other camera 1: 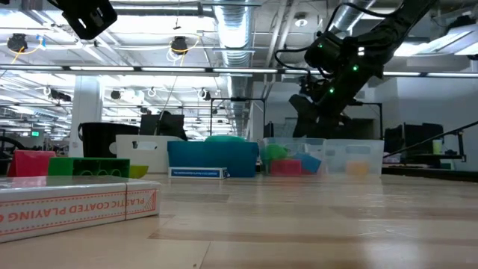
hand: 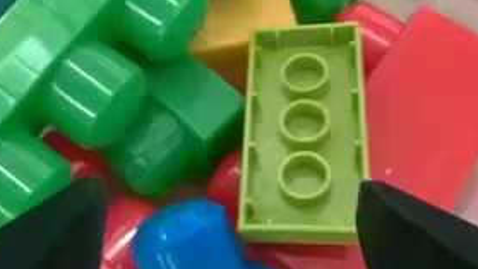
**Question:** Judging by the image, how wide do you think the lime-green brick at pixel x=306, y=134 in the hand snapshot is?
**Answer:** 1.3 inches.

